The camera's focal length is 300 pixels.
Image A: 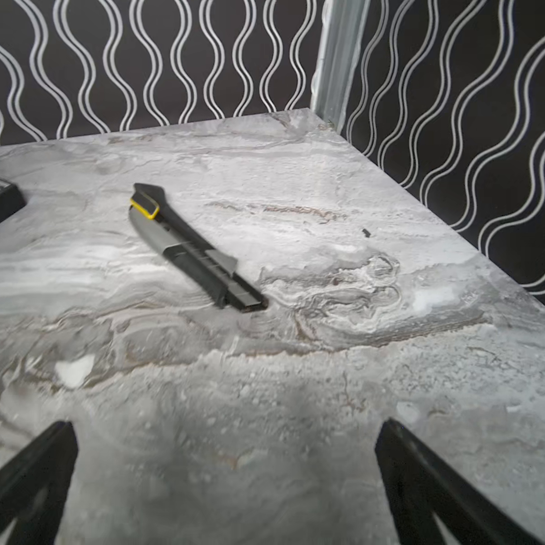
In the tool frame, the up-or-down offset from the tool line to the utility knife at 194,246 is 4 mm up.
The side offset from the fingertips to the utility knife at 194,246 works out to 28 mm to the left.
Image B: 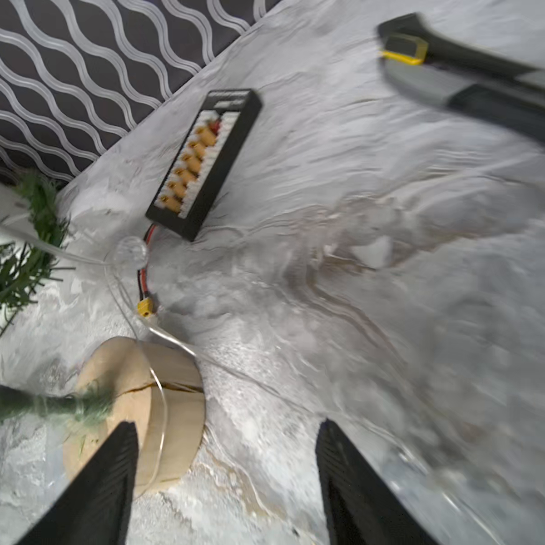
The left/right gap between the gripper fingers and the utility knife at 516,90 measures 142 mm to the right.
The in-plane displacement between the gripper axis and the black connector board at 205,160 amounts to 27 mm to the left and 43 mm up.
